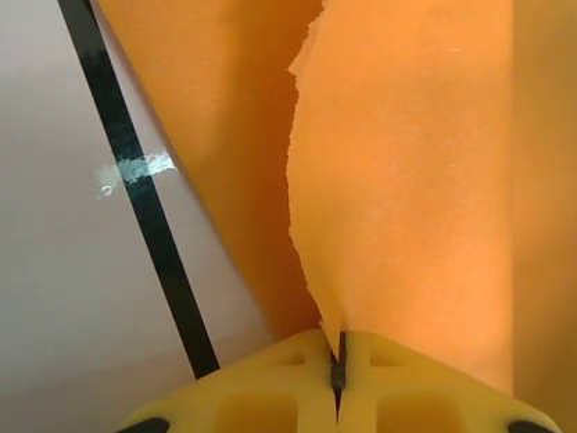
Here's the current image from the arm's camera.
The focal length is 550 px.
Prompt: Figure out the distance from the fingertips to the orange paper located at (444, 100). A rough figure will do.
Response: 5 cm

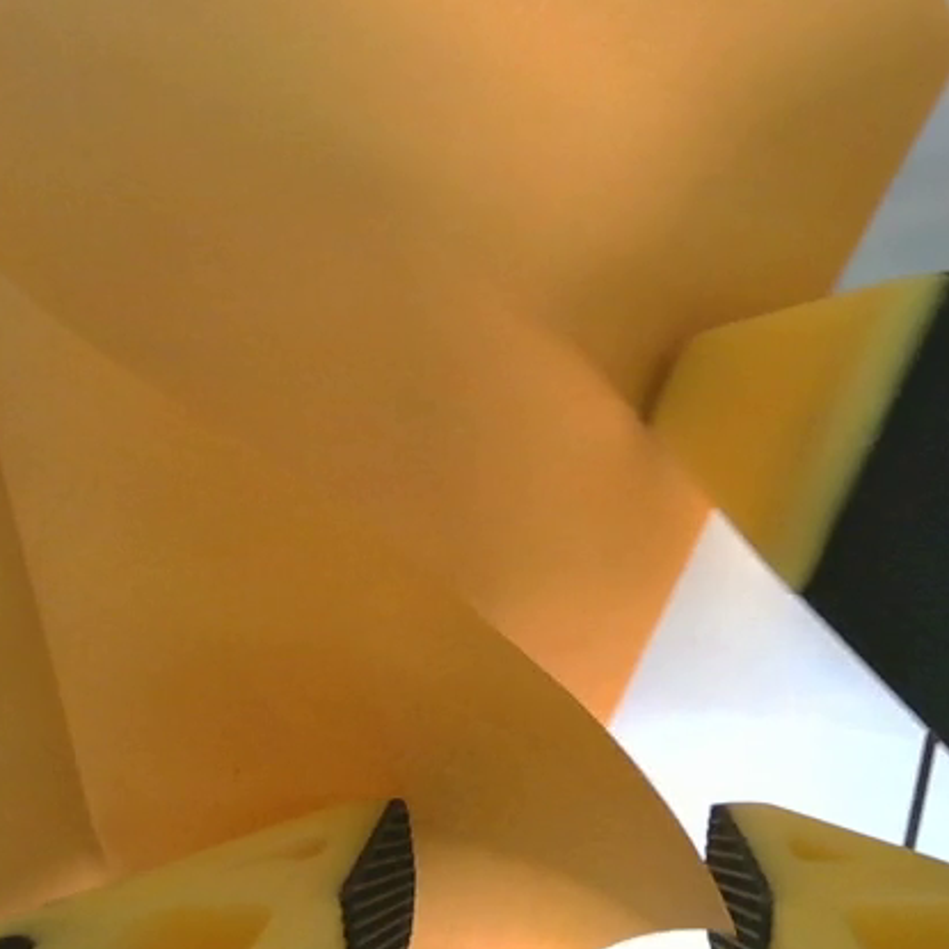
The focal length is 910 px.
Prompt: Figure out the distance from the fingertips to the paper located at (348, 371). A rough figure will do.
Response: 6 cm

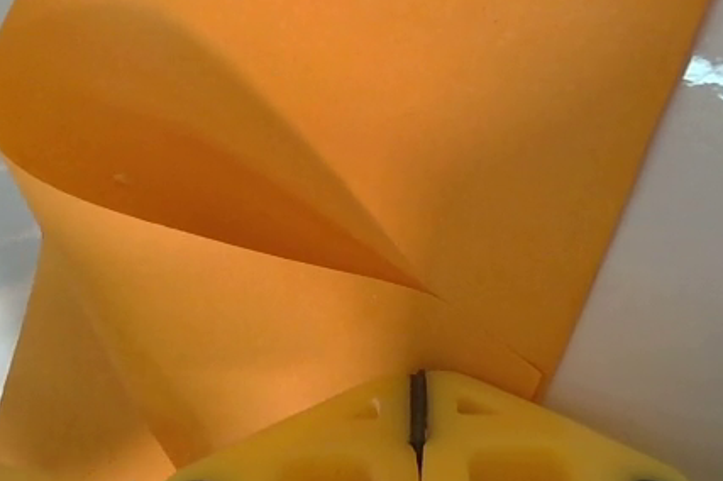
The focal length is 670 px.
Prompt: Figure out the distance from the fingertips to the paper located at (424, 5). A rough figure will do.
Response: 5 cm

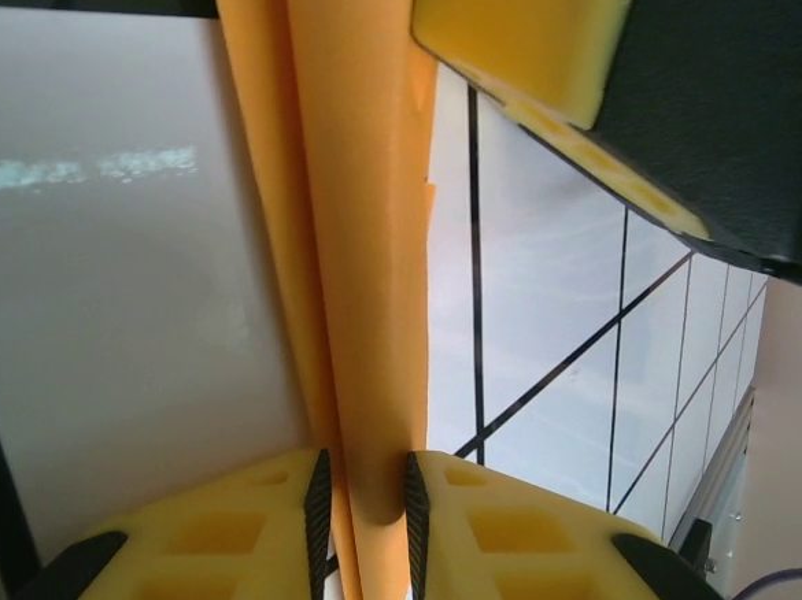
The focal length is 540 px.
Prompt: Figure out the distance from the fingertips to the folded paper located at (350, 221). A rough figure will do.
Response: 4 cm

